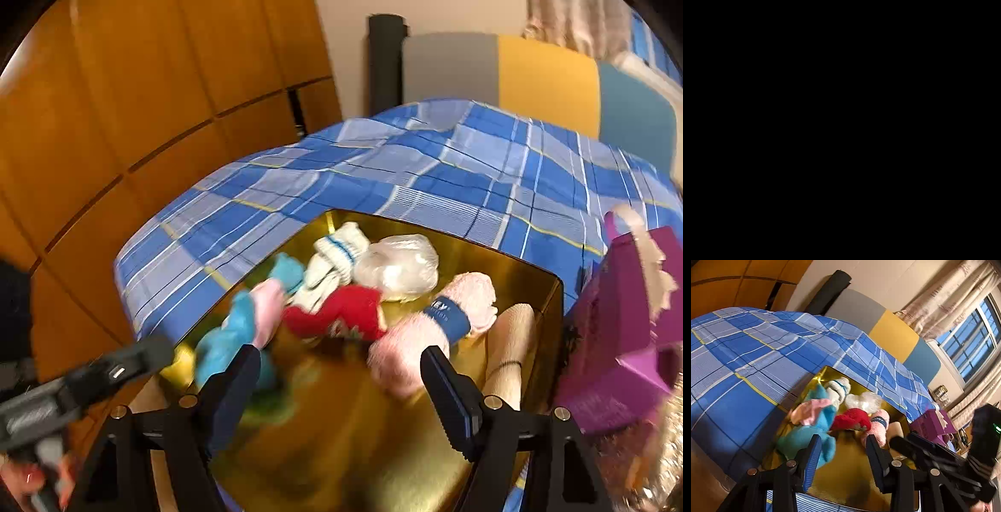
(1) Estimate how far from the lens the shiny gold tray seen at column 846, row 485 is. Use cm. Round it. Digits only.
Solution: 18
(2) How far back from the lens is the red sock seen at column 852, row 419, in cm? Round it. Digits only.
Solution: 23
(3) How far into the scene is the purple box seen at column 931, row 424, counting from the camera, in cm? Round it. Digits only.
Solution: 27
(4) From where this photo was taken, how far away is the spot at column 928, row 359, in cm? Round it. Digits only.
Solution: 106
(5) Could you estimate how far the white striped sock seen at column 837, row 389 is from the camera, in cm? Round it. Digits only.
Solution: 28
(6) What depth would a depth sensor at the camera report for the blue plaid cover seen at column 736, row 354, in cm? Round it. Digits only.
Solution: 25
